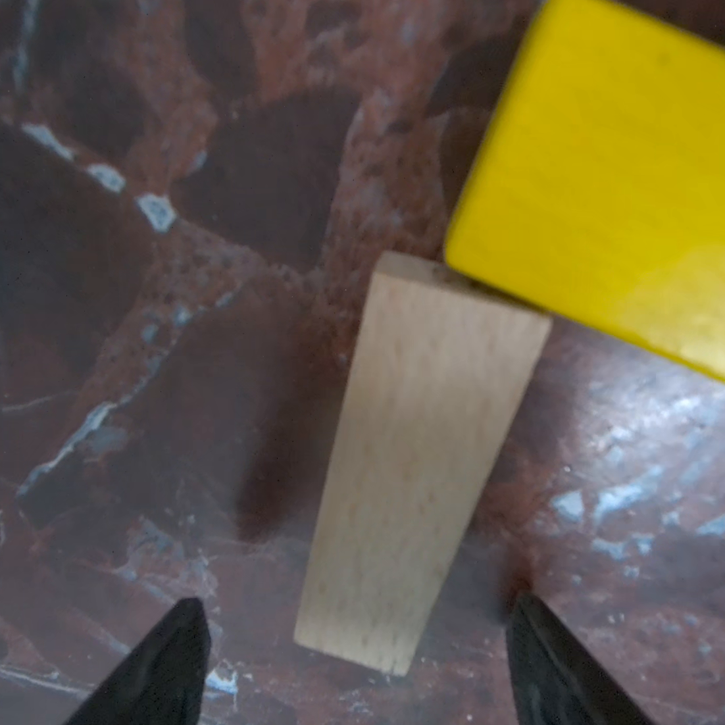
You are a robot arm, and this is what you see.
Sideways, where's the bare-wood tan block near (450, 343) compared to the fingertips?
Right by 12 mm.
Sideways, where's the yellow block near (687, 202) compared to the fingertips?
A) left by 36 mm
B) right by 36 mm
B)
